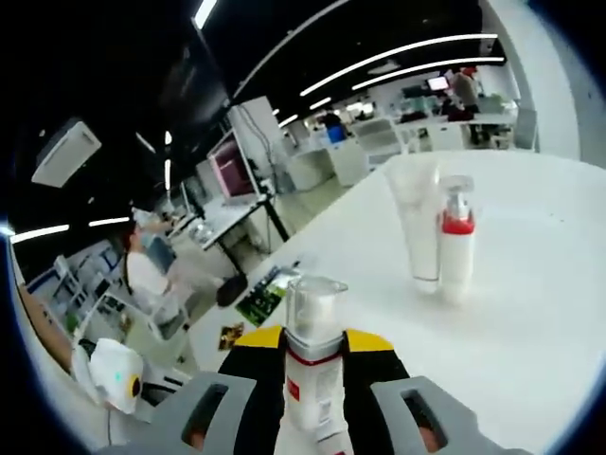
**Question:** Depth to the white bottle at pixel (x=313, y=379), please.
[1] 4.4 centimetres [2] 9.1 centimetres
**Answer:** [2]

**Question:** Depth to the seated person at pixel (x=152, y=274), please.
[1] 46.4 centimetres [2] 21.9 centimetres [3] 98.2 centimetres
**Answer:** [3]

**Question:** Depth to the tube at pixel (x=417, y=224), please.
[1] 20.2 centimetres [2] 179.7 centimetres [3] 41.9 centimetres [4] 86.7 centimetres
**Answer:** [1]

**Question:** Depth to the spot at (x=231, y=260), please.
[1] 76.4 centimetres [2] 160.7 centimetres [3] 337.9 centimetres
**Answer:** [2]

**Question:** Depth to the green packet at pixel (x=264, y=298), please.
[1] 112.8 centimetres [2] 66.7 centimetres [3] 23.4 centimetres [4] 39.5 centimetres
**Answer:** [4]

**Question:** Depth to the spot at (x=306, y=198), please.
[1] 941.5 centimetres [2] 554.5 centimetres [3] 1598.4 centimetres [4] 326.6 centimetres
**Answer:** [4]

